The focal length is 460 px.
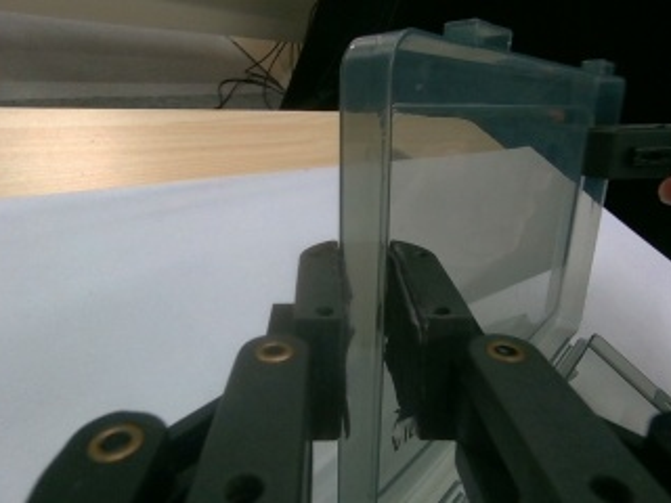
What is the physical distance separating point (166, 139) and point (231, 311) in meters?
0.166

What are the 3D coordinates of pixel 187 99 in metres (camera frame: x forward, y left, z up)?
(1.738, 0.573, 0.588)

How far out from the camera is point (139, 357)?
171 millimetres

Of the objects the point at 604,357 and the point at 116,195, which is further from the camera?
the point at 604,357

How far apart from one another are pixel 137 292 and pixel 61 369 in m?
0.044

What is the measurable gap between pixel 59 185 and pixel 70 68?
4.706 ft

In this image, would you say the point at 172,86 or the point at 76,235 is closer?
the point at 76,235

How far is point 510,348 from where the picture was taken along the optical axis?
7.1 centimetres

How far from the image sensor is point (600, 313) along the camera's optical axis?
366 millimetres

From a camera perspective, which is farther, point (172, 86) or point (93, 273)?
point (172, 86)

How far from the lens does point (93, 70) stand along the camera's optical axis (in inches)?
57.05

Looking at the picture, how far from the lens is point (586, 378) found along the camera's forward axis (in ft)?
0.853

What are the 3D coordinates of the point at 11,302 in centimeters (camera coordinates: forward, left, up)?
(16.3, 12.0, -1.9)

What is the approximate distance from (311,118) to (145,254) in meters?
0.270

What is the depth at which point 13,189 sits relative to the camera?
22.6 cm

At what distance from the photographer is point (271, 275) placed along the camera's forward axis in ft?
0.762

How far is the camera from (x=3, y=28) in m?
1.190
